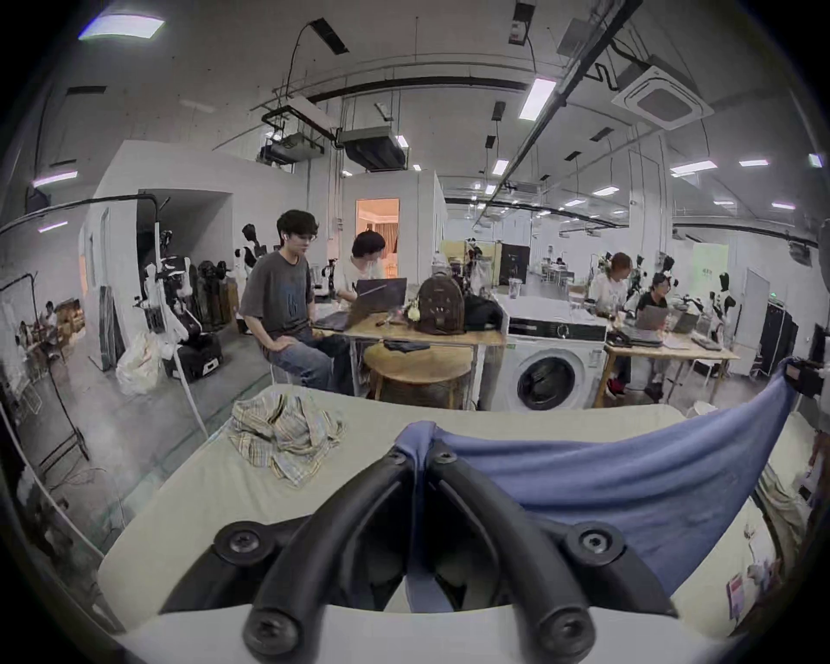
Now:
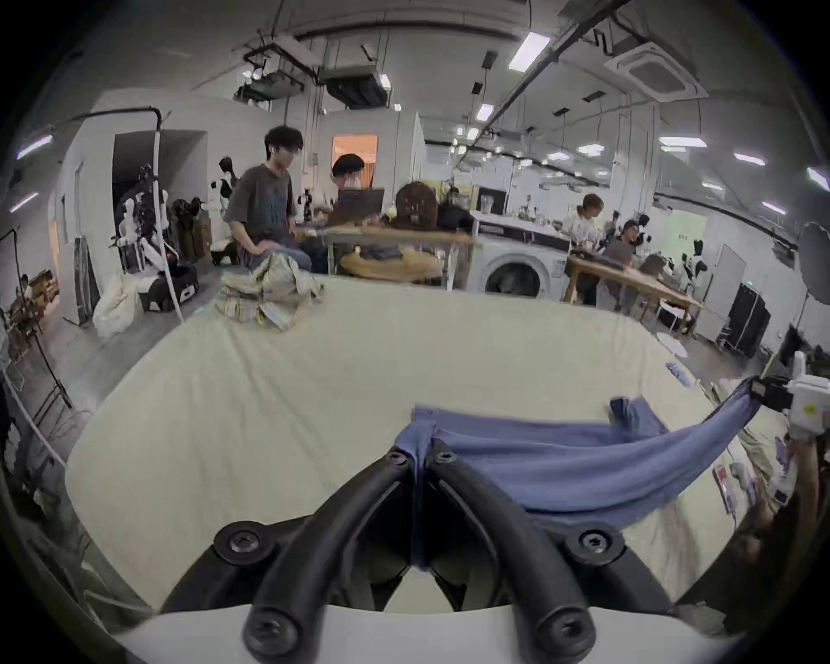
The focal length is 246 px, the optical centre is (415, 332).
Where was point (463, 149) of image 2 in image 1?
[482, 205]
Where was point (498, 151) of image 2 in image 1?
[516, 203]
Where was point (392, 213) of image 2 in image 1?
[415, 316]
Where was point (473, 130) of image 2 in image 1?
[491, 186]
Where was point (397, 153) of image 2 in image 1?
[418, 215]
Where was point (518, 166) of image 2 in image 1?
[537, 215]
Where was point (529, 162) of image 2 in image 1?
[547, 212]
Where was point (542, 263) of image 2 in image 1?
[577, 356]
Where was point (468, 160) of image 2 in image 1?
[488, 215]
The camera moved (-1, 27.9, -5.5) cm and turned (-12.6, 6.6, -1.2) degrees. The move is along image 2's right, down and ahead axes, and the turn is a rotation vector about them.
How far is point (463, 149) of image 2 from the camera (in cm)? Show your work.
Same point in image 1: (482, 205)
Lens distortion: too large to triangulate
Depth ≈ 601.2 cm
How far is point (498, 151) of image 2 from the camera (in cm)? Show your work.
Same point in image 1: (516, 203)
Lens distortion: too large to triangulate
Depth ≈ 595.6 cm
